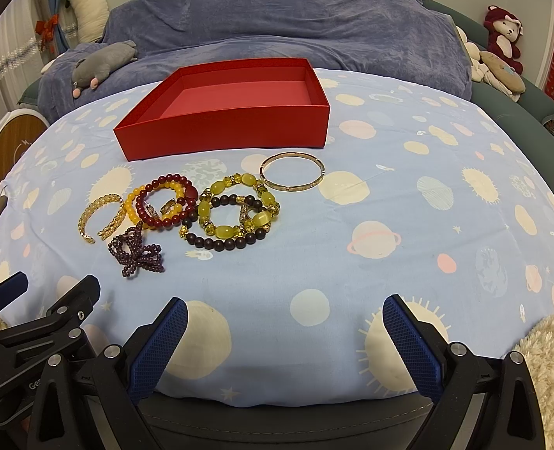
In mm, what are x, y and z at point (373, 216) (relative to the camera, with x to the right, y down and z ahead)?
(80, -7, 189)

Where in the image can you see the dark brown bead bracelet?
[220,245]

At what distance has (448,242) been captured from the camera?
0.169 metres

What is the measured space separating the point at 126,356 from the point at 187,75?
0.468 m

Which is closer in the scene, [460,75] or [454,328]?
[454,328]

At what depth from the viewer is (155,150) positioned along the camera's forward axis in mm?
244

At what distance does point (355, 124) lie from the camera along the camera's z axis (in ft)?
0.946

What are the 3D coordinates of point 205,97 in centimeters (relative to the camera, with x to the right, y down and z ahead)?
(-12.4, -21.9, 35.9)

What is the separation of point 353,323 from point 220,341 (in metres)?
0.083

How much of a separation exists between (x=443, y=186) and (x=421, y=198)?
0.046 meters

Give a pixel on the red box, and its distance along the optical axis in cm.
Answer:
[226,135], 23.6 cm

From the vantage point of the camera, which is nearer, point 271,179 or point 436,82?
point 271,179

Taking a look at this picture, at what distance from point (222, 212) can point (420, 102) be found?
43.8 cm

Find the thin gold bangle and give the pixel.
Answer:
(293, 171)

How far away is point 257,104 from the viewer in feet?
1.069

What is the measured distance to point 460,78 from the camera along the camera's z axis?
773 mm

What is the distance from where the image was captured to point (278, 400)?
11.0cm

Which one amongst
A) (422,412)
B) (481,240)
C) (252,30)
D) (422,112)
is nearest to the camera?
(422,412)

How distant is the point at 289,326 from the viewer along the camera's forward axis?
0.450 feet

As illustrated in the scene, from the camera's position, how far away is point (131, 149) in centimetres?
23.9

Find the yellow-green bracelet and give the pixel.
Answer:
(238, 208)
